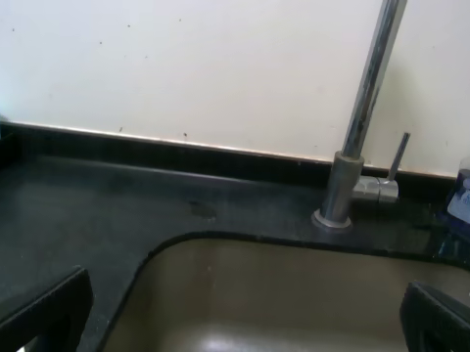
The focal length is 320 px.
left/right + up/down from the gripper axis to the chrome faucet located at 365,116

Right 133 millimetres, down 39 millimetres

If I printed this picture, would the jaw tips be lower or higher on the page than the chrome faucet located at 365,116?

Lower

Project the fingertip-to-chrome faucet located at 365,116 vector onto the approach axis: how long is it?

Around 292 millimetres

